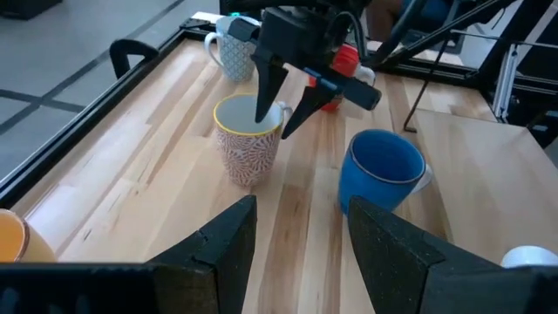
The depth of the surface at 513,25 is 56 centimetres.
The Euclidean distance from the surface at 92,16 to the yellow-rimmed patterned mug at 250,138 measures 333 centimetres.
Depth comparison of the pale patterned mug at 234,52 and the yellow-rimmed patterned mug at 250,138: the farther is the pale patterned mug.
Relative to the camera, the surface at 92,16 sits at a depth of 275 centimetres.
